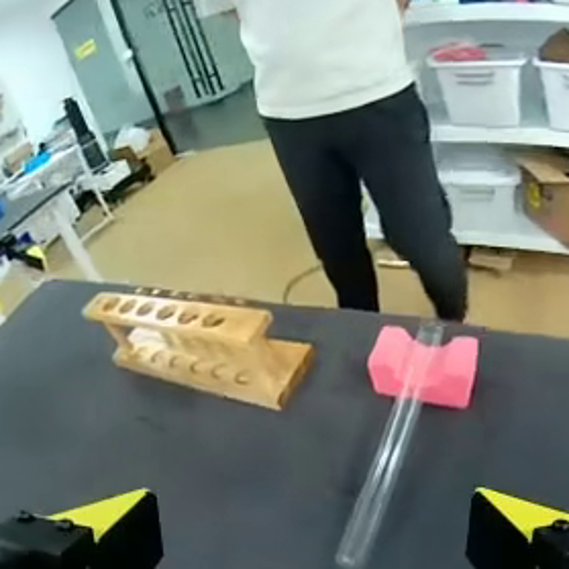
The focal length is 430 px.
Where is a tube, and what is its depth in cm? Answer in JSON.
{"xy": [376, 496], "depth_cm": 29.3}
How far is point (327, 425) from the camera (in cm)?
34.8
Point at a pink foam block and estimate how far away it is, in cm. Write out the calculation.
Position in the image: (451, 364)
Endpoints: (369, 359), (476, 374)
Size in the image = sqrt((476 - 369)**2 + (374 - 359)**2) = 108 px
Real size ~ 8.3 cm
Depth = focal length * real size / size in the image = 430 * 8.3 / 108 = 33.0 cm
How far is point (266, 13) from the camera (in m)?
0.589
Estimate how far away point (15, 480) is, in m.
0.377
